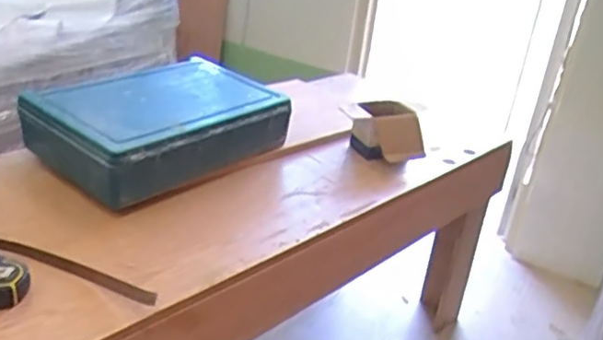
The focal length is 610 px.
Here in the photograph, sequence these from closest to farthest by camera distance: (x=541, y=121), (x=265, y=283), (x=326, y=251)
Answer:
(x=265, y=283)
(x=326, y=251)
(x=541, y=121)

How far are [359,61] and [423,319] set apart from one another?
0.95 metres

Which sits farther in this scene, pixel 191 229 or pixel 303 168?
pixel 303 168

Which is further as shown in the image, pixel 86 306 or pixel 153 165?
pixel 153 165

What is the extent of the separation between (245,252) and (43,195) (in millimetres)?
430

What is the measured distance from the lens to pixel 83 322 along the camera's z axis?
2.854ft

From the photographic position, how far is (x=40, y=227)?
111.9 cm

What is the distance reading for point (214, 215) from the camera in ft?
3.73

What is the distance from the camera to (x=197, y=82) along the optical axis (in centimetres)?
143.8

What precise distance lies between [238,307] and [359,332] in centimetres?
107.7

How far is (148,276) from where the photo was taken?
3.154 feet

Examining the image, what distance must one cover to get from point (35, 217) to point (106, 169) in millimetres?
195

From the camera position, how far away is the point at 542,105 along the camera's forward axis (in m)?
2.34

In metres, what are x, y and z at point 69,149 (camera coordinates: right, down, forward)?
(-0.435, -0.038, 1.144)

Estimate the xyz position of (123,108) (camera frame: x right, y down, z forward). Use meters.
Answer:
(-0.361, -0.125, 1.240)

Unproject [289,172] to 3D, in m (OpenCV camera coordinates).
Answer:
(-0.028, 0.006, 1.418)

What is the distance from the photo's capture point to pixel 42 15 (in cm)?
238.3

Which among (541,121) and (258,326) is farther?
(541,121)

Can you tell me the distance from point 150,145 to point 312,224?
33.8cm

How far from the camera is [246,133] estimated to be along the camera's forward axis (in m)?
1.26

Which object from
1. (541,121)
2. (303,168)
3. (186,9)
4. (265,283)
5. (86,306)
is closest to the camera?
(86,306)

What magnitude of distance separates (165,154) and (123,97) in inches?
9.28

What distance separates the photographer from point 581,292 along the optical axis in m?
2.43
